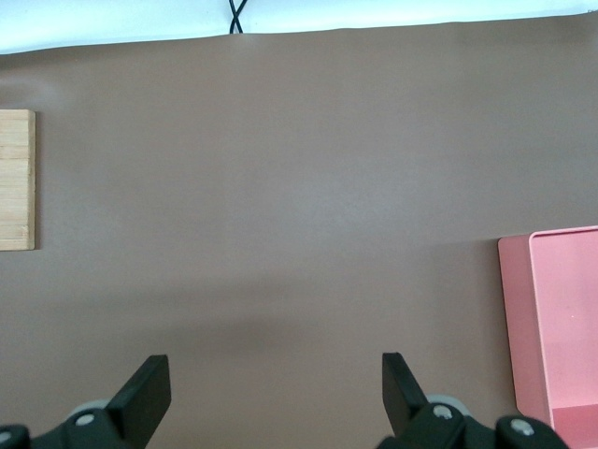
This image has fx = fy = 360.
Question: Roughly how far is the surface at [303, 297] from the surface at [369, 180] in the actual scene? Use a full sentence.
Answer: The direct distance between the surface at [303, 297] and the surface at [369, 180] works out to 233 mm.

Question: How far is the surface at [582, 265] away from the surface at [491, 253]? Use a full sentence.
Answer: Going straight from the surface at [582, 265] to the surface at [491, 253] covers 160 mm.

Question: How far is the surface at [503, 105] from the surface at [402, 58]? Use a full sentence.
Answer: A straight line from the surface at [503, 105] to the surface at [402, 58] would be 197 mm long.

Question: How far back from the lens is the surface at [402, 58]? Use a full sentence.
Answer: Looking through the camera, the surface at [402, 58] is about 637 mm away.

